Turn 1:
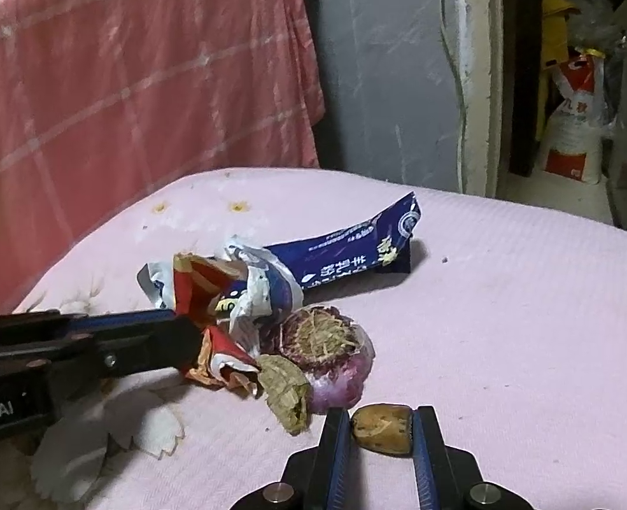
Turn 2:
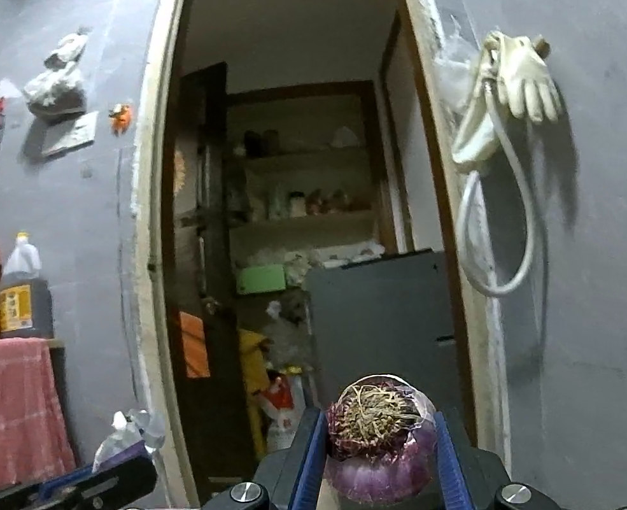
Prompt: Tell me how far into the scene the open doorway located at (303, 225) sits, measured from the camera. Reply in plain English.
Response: In this image, the depth of the open doorway located at (303, 225) is roughly 2.140m.

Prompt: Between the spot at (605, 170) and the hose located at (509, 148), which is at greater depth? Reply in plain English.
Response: In this photo, of the spot at (605, 170) and the hose located at (509, 148), the more distant one is the hose located at (509, 148).

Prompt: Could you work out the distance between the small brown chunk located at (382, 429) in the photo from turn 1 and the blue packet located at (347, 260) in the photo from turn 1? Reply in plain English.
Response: As the crow flies, the small brown chunk located at (382, 429) in the photo from turn 1 to the blue packet located at (347, 260) in the photo from turn 1 is 0.085m.

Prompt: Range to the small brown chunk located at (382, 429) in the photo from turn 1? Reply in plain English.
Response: The camera depth at the small brown chunk located at (382, 429) in the photo from turn 1 is 0.108m.

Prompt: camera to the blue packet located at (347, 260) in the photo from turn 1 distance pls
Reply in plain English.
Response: The blue packet located at (347, 260) in the photo from turn 1 sits 0.177m from the camera.

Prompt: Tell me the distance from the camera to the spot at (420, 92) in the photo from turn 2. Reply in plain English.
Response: The depth of the spot at (420, 92) in the photo from turn 2 is 0.982m.

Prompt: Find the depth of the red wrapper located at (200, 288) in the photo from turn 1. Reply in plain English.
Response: The distance from the camera to the red wrapper located at (200, 288) in the photo from turn 1 comes out to 0.147m.

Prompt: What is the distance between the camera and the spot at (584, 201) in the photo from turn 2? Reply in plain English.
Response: The spot at (584, 201) in the photo from turn 2 lies at roughly 0.555m from the camera.

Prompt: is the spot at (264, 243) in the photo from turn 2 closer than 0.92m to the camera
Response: No.

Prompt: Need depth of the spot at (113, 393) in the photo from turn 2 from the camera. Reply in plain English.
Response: The spot at (113, 393) in the photo from turn 2 is at a depth of 0.741m.

